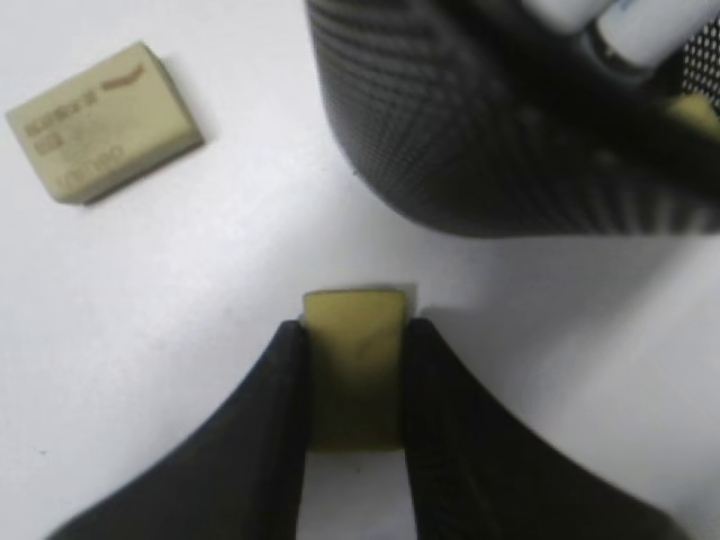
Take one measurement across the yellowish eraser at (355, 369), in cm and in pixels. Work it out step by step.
True span ~ 3.2 cm
Edge pixels: (355, 291), (355, 450)
Span in pixels = 450 - 291 = 159 px
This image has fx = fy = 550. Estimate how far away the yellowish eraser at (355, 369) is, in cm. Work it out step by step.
Distance = focal length * true span / span in pixels = 550 * 3.2 / 159 = 11.1 cm
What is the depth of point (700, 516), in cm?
12.6
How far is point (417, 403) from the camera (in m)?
0.097
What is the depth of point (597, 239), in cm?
12.3
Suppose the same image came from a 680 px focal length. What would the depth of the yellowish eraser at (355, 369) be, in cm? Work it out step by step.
Distance = focal length * true span / span in pixels = 680 * 3.2 / 159 = 13.7 cm
